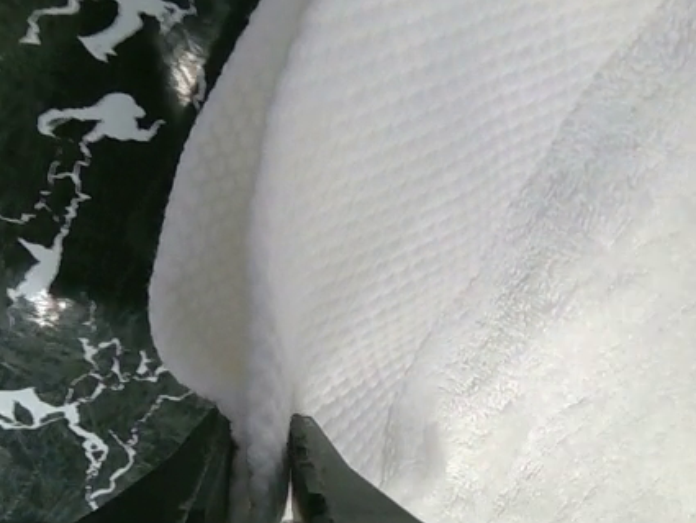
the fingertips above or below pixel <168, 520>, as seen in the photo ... above
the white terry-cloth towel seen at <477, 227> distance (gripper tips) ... 0.077 m
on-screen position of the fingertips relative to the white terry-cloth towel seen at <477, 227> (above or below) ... below
